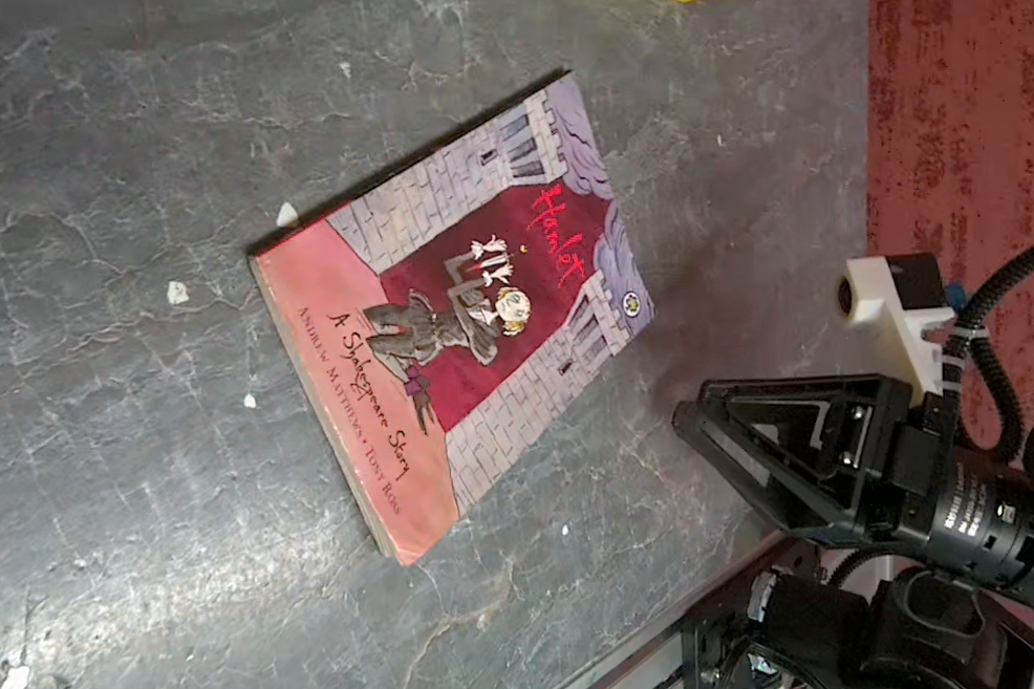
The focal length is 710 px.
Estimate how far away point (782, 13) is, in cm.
51.2
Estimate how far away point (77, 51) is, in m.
0.208
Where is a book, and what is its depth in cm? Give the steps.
Pixel: (457, 297)
Edge pixels: (395, 174), (545, 429)
Size in pixels = √((545 - 395)² + (429 - 174)²) = 296 px
Real size ≈ 13.2 cm
Distance = focal length × real size / size in pixels = 710 × 13.2 / 296 = 31.7 cm
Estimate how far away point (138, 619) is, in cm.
22.7
